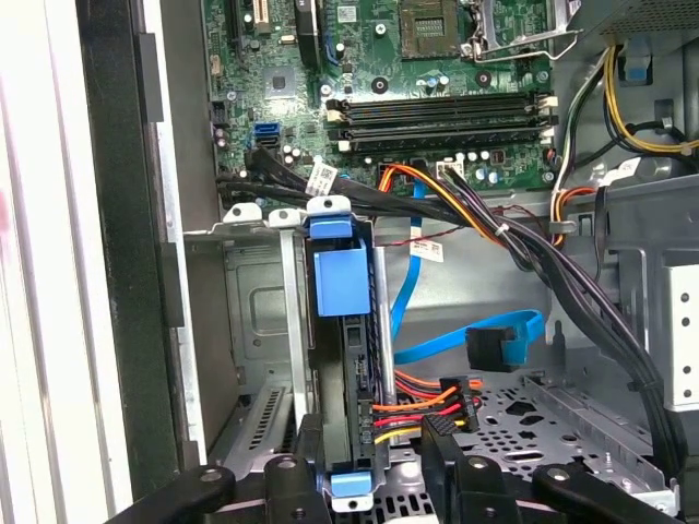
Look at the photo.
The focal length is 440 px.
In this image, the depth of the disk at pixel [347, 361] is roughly 7 inches.
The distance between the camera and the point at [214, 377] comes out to 10 inches.
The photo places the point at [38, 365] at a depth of 13 inches.
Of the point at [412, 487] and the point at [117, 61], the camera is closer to the point at [117, 61].
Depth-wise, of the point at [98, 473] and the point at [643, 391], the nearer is the point at [643, 391].
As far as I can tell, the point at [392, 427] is 7 inches from the camera.
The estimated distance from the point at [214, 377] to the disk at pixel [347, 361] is 5 inches.
